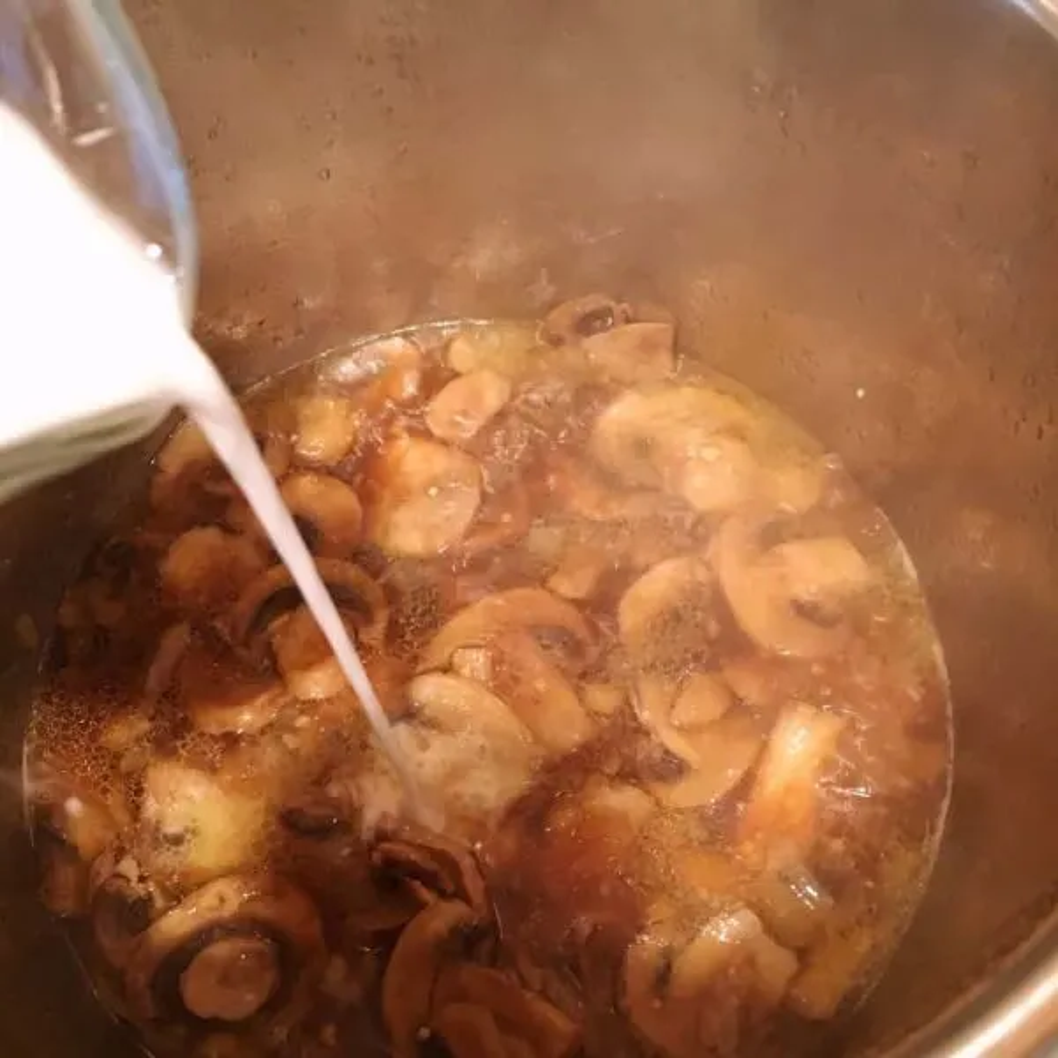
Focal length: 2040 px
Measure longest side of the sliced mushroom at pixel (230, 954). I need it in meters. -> It comes to about 0.040 m.
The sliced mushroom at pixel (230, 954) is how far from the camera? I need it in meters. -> Roughly 0.401 m.
